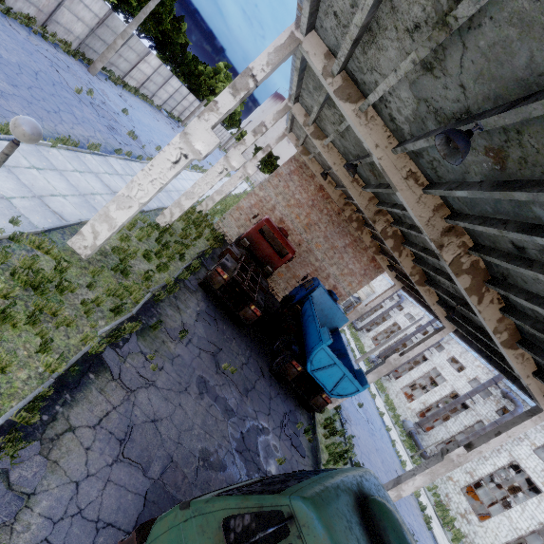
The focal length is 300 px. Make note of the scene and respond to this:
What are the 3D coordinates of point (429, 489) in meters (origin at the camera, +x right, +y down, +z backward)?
(12.50, 17.21, -23.14)

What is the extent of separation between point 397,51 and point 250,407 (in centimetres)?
1016

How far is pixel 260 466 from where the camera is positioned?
868 cm

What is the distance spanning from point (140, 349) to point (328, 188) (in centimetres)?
1615

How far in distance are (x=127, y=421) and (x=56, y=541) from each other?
2.19 meters

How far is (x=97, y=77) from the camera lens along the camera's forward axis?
21.8 meters

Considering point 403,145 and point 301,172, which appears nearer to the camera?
point 403,145

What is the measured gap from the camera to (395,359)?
15693 mm

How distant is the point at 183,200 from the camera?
13834 millimetres

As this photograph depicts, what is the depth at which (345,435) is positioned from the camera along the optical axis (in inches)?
619

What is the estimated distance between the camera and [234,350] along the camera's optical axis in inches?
474

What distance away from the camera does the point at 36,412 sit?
4.68 meters

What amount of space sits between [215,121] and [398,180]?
472cm

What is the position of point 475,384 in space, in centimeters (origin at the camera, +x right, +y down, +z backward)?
(3342, 1842, -4851)

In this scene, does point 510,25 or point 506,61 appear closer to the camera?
point 510,25

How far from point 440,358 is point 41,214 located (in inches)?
1653

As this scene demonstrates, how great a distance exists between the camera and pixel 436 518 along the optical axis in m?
20.0

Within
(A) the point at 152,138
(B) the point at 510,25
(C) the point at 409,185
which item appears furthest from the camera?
(A) the point at 152,138

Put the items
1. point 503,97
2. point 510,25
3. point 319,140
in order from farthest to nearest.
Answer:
1. point 319,140
2. point 503,97
3. point 510,25

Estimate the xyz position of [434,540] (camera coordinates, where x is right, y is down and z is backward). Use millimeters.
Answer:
(9413, 15550, -16812)

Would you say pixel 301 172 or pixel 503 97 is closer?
pixel 503 97

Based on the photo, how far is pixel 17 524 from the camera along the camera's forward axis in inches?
155

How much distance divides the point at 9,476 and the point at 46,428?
2.63 feet
